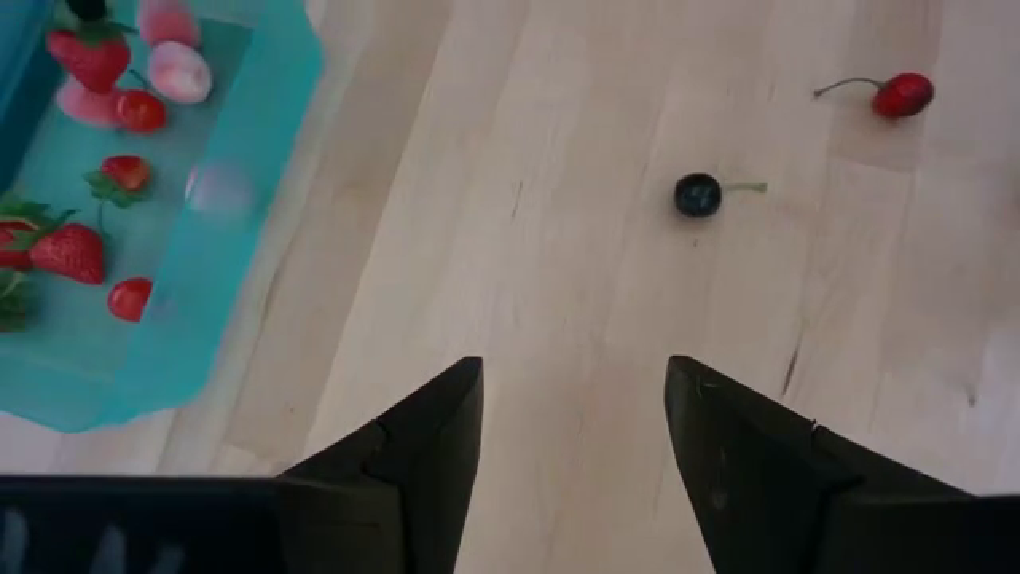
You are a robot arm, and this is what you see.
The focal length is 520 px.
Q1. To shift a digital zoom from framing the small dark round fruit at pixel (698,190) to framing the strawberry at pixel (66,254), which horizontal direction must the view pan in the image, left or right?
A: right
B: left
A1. B

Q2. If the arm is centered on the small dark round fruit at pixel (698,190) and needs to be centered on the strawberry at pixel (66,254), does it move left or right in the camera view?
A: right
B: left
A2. B

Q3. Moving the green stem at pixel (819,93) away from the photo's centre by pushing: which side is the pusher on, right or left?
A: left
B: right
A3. A

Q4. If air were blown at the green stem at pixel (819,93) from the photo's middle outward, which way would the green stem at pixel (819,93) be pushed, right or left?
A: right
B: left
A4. A

